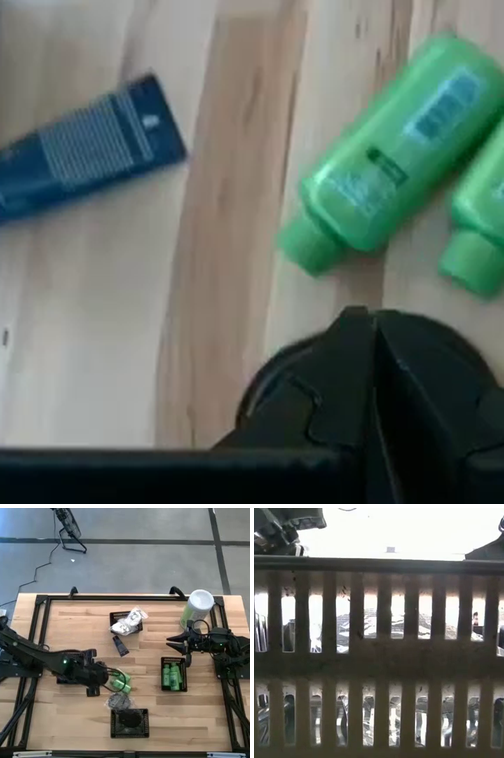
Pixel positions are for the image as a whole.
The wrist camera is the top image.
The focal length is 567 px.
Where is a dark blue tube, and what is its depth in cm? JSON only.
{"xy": [69, 154], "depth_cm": 24.0}
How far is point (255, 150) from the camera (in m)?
0.240
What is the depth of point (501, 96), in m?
0.200
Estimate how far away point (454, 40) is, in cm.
20.4
